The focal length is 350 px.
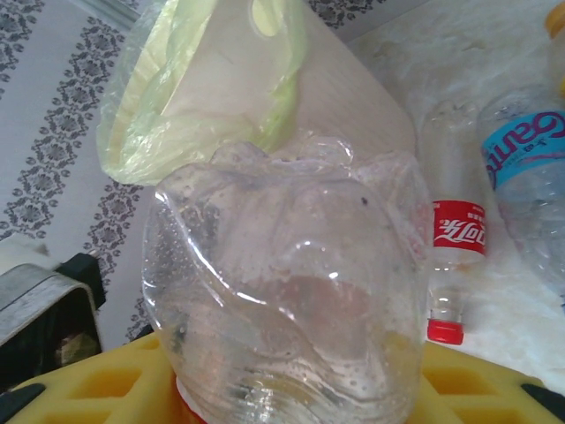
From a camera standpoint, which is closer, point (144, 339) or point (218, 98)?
point (144, 339)

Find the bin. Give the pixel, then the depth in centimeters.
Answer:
(220, 105), 25.7 centimeters

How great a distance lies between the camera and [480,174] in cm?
36.4

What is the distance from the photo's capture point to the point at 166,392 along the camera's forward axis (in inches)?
2.62

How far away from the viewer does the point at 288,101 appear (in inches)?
11.22

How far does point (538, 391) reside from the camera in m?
0.060

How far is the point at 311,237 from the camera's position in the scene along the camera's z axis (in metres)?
0.069

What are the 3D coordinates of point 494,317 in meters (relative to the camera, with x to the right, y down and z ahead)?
(0.193, 0.093, 0.314)

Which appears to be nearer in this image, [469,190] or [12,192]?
[469,190]

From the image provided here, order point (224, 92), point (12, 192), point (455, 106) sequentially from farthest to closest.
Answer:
point (12, 192) → point (455, 106) → point (224, 92)

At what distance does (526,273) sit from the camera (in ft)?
1.004

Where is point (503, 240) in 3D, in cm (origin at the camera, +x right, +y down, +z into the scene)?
(21.1, 2.4, 32.9)

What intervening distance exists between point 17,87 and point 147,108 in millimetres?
533

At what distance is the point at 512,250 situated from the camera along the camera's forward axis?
12.61 inches

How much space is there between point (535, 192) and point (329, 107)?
182 millimetres

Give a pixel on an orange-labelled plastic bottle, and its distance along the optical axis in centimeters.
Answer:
(282,291), 6.3 centimeters

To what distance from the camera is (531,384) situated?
6.3 centimetres

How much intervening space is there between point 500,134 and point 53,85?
715mm

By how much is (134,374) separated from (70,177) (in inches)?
27.37
